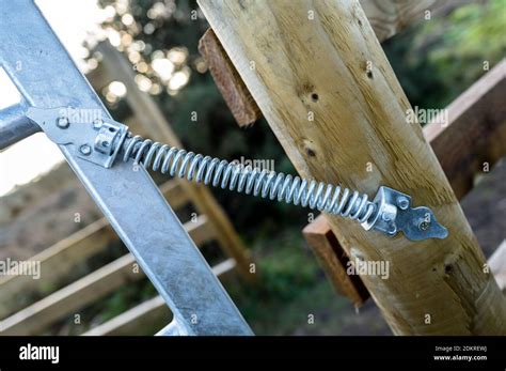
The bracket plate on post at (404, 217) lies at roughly 82.5 cm from the camera.
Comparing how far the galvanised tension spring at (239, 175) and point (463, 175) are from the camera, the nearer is the galvanised tension spring at (239, 175).
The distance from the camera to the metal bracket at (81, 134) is 77.1 cm.
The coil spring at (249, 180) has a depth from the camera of 79.1 cm.
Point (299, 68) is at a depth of 77.4 cm.
